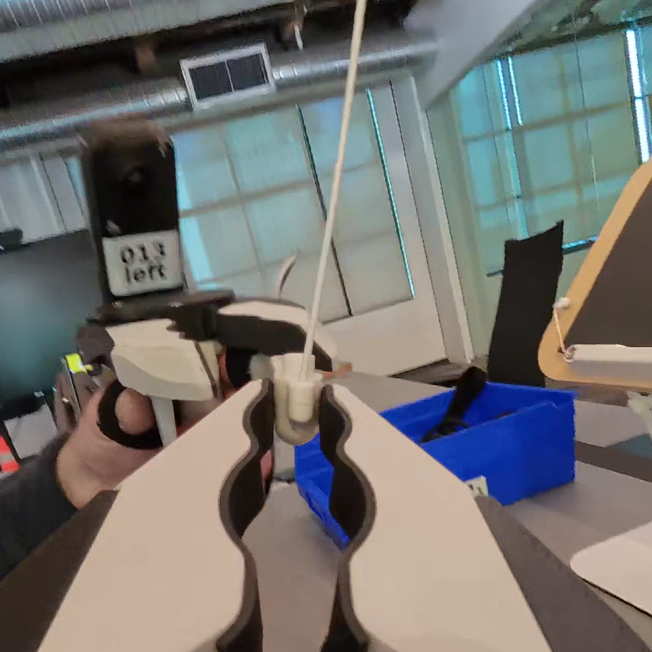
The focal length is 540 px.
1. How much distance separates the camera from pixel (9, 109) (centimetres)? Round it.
443 centimetres
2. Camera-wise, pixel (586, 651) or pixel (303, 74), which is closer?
pixel (586, 651)
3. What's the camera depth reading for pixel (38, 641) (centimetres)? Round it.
6 centimetres
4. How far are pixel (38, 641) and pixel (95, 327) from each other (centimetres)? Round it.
21 centimetres
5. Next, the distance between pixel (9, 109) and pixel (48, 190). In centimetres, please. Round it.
63 centimetres
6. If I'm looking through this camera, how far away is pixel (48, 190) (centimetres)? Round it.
482 centimetres
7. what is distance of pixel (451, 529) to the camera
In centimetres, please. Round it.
8 centimetres
